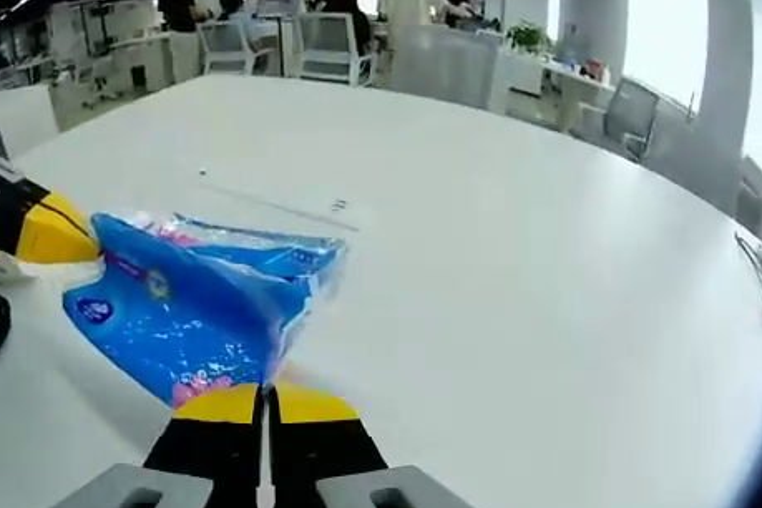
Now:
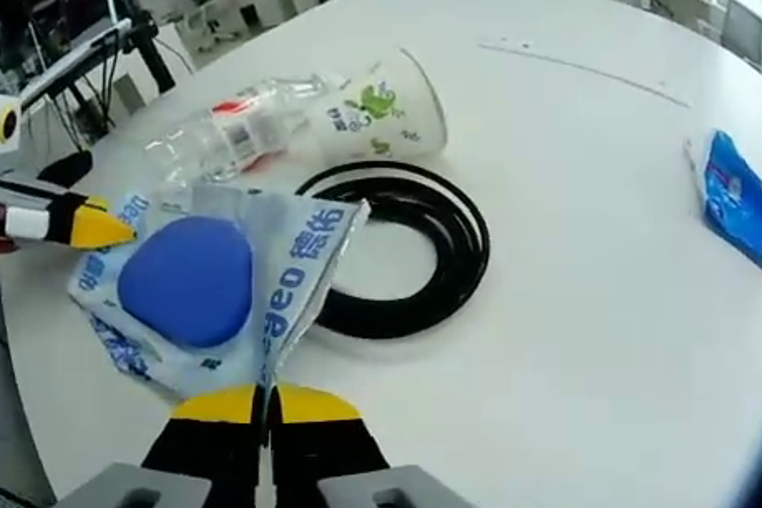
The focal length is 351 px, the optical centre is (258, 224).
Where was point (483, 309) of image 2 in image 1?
out of view
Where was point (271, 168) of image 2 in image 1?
out of view
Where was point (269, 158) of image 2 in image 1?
out of view
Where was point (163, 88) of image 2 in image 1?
out of view
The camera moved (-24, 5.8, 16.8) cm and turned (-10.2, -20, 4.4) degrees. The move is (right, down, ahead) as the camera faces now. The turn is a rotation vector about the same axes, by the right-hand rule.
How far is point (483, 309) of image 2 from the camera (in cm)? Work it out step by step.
Match in image 1: out of view, so can't triangulate
Depth ≈ 13.6 cm
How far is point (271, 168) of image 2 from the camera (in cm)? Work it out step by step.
Match in image 1: out of view, so can't triangulate
Depth ≈ 27.6 cm
